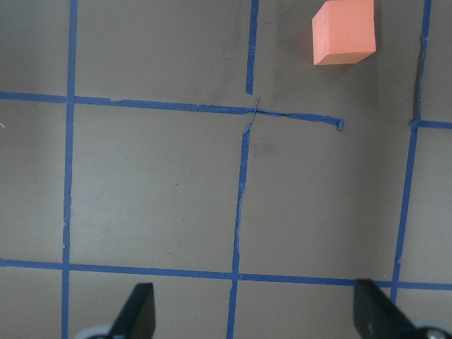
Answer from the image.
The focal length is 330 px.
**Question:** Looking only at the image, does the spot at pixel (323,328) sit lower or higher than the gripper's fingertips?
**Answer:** Lower

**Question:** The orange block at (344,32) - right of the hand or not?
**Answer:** Yes

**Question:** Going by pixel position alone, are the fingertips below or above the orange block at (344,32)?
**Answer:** Below

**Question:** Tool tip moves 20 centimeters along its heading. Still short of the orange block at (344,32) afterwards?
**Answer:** Yes

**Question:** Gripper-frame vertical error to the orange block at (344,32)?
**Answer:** Up by 19.8 centimeters

